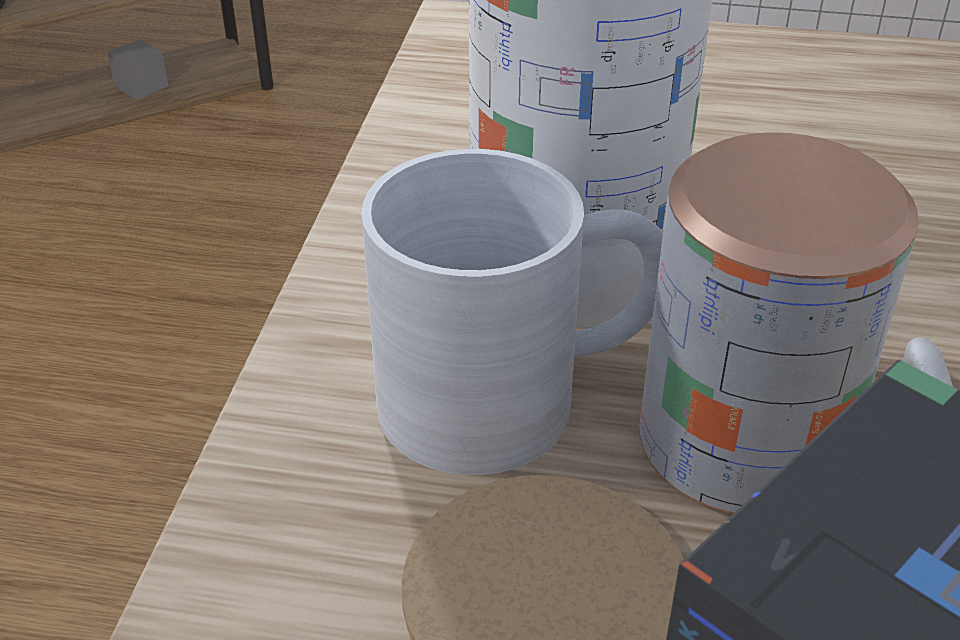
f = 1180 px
Note to self: check how much farther the spot at [710, 58] is from the camera than the mug at [489, 329].
27.8cm
distance camera the spot at [115, 271]
153.3cm
Which of these is closer to the viewer: the spot at [631, 61] or the can at [767, 306]?
The can at [767, 306]
What's the distance from my viewpoint to the spot at [640, 77]?
40.6cm
What's the 3D distance the spot at [631, 61] to the can at [767, 306]?
10.9cm
The spot at [683, 38] and the spot at [31, 146]: which is further from the camera?
The spot at [31, 146]
Measure the mug at [489, 329] to the spot at [596, 57], straight line.
10.2cm
Less than 58cm between the lens and the spot at [596, 57]?
Yep
